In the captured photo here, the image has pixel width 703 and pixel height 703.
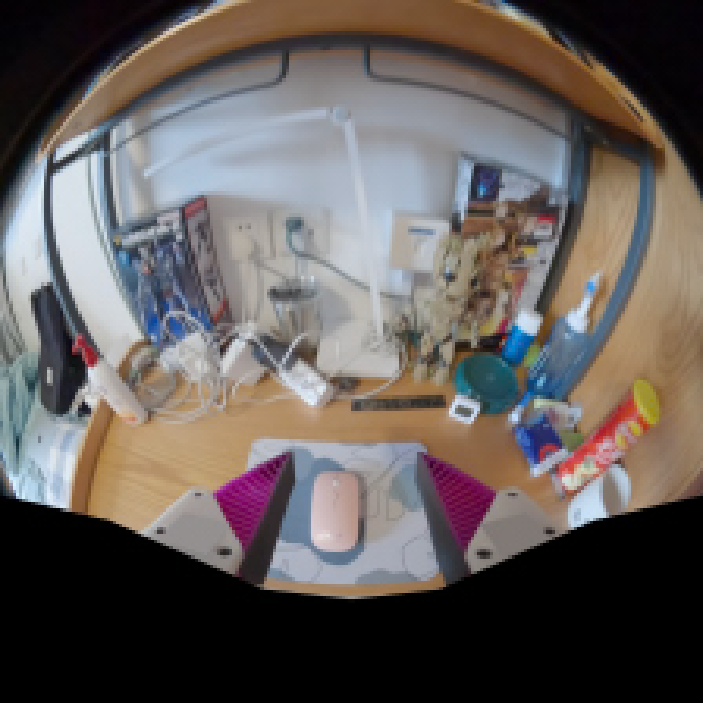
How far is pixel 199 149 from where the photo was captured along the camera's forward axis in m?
0.310

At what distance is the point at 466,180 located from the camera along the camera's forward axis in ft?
1.035

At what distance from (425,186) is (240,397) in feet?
1.566

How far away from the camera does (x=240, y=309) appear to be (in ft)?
1.795

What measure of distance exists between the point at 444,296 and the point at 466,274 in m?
0.046

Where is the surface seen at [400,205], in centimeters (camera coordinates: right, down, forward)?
(7.9, -24.0, 40.5)

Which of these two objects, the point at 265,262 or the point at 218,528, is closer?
the point at 218,528

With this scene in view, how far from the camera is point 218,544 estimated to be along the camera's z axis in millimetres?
64

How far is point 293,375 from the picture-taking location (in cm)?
44.2

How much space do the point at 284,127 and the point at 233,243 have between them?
0.751 ft

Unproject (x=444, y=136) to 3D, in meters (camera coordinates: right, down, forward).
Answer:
(0.146, -0.339, 0.314)

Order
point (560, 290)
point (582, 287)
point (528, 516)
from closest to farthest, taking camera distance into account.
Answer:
point (528, 516)
point (582, 287)
point (560, 290)

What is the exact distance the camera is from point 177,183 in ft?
1.138

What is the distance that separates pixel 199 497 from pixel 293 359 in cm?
35.9

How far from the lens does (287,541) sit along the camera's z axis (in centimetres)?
28.4

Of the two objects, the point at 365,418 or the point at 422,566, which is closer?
the point at 422,566

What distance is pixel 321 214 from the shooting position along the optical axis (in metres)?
0.417

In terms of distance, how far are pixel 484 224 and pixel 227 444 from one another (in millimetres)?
523

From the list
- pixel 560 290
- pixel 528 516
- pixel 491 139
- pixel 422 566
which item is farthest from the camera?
pixel 560 290

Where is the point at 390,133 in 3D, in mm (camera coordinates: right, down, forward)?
(59, -334, 319)

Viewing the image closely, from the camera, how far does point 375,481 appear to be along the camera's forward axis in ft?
1.154

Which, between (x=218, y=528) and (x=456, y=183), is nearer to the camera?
(x=218, y=528)

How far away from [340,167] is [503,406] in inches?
18.73
